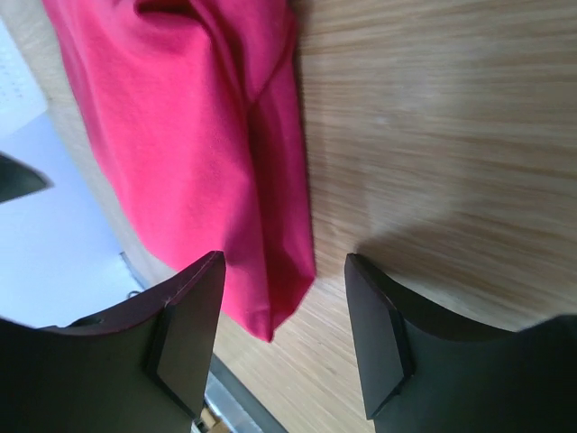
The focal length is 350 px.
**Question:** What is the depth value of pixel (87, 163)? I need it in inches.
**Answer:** 24 inches

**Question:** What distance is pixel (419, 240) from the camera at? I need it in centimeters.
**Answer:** 12 centimeters

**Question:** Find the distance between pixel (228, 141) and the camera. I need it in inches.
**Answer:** 5 inches

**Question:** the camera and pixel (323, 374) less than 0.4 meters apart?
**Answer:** yes

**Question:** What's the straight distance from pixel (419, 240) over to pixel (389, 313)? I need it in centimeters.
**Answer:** 4 centimeters

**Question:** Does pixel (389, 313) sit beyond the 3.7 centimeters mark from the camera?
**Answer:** yes

